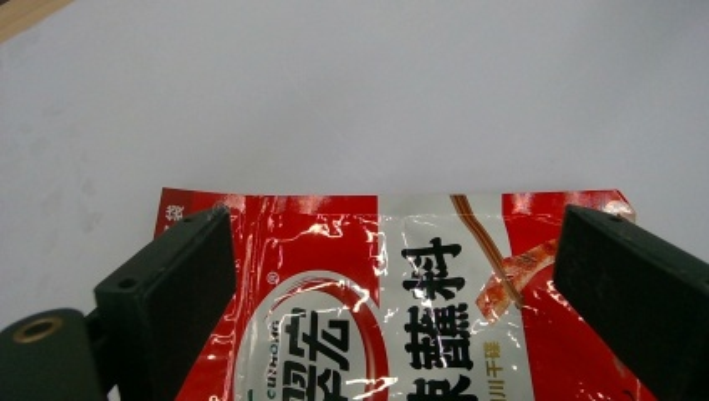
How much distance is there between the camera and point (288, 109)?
0.714 ft

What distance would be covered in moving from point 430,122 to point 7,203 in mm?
245

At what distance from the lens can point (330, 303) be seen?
0.522 feet

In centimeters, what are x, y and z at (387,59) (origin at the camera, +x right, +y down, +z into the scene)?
(2.0, -8.9, 22.8)

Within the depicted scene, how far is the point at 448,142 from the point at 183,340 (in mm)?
165

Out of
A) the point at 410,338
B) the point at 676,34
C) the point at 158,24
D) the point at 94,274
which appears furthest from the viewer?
the point at 158,24

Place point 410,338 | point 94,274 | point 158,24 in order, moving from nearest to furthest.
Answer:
point 410,338 < point 94,274 < point 158,24

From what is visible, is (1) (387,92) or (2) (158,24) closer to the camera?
(1) (387,92)

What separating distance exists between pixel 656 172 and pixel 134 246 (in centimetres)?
27.0

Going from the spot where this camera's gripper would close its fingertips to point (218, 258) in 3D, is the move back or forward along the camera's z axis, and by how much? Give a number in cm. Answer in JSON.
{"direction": "back", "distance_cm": 2.9}

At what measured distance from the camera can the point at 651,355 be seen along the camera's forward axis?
68mm

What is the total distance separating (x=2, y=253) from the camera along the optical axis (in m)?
0.192

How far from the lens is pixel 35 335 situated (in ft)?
0.188

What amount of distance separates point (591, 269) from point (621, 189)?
0.127 meters

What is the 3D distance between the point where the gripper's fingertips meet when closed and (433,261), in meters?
0.058

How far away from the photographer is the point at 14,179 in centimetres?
21.1

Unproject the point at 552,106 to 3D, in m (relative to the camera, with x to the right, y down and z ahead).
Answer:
(0.111, -0.053, 0.203)

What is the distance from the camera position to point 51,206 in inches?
7.96

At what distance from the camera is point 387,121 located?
0.208m

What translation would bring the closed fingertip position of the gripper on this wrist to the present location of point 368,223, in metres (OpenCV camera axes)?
(-0.003, 0.003, 0.059)

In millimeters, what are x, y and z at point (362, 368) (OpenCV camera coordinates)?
(3, 69, 149)

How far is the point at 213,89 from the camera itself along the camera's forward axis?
229 millimetres

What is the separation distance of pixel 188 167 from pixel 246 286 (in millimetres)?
86

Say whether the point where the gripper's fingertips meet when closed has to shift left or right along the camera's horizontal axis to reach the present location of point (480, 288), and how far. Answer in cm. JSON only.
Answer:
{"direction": "right", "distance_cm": 4.3}

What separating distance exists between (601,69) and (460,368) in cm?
19.0

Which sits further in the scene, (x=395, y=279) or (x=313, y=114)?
(x=313, y=114)
